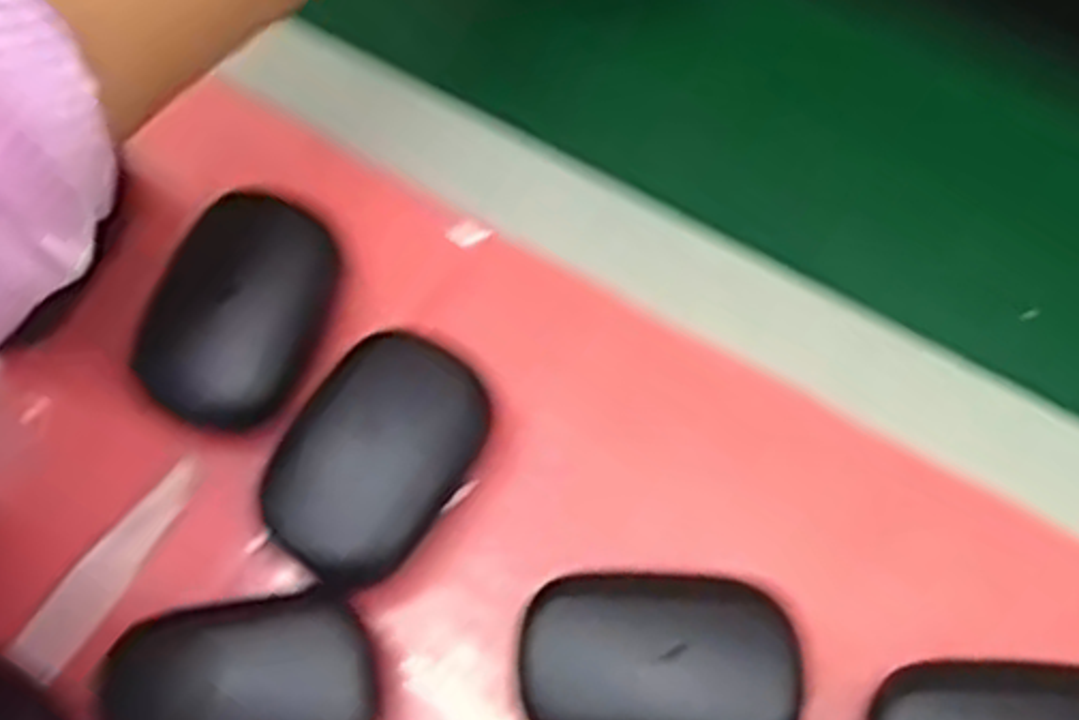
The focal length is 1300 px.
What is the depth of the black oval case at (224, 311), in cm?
44.4
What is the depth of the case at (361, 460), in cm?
42.4
